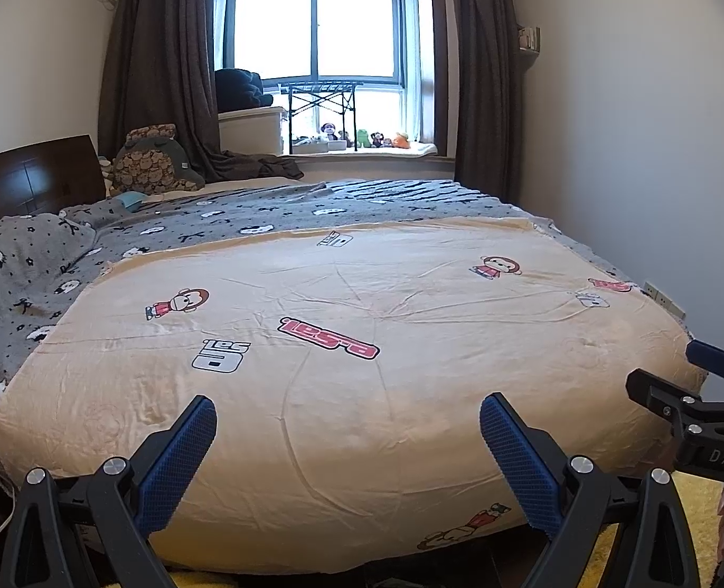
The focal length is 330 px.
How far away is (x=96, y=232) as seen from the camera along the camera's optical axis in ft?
2.780

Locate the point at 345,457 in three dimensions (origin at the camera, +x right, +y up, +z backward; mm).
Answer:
(-14, -143, -261)

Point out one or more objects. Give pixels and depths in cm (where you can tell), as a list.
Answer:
- grey blanket [22,283]
- wooden headboard [7,183]
- beige cartoon blanket [350,336]: 40.9 cm

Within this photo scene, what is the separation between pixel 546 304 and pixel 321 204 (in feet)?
2.491

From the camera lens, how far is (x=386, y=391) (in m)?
0.320

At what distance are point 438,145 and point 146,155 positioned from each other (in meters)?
1.708

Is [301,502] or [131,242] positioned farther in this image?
[131,242]

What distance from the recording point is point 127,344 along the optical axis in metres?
0.380

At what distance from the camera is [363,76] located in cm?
221.0

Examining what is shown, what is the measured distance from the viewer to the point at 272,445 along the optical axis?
26.5cm

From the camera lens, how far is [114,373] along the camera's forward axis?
32.4cm

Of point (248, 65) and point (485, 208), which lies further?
point (248, 65)

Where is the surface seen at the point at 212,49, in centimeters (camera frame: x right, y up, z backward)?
(-81.0, 137.5, -128.7)

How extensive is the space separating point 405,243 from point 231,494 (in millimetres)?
594

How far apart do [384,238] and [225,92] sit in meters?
1.539

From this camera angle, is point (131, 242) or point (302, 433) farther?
point (131, 242)

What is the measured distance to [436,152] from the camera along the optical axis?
1.846m

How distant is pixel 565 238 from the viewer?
785mm
